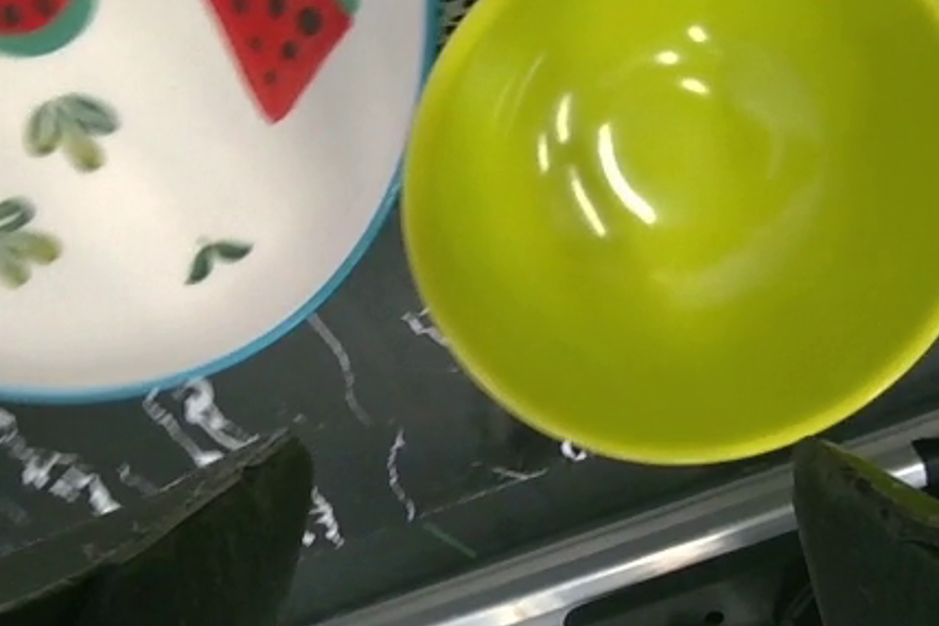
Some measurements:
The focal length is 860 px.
From the tips of the fingers, how far forward along the approach axis is the lime-green bowl @ (701, 193)? A rough figure will do. Approx. 3 inches.
How far must the arm move sideways so the gripper is aligned with the round white plate @ (147, 29)? A rough figure will do. Around 4 inches to the left.
Is the lime-green bowl @ (701, 193) positioned to the left or right of the gripper in this frame? I'd say right.
Is the round white plate @ (147, 29) still farther away than 9 inches along the line the tool tip is pointing? Return a boolean. False
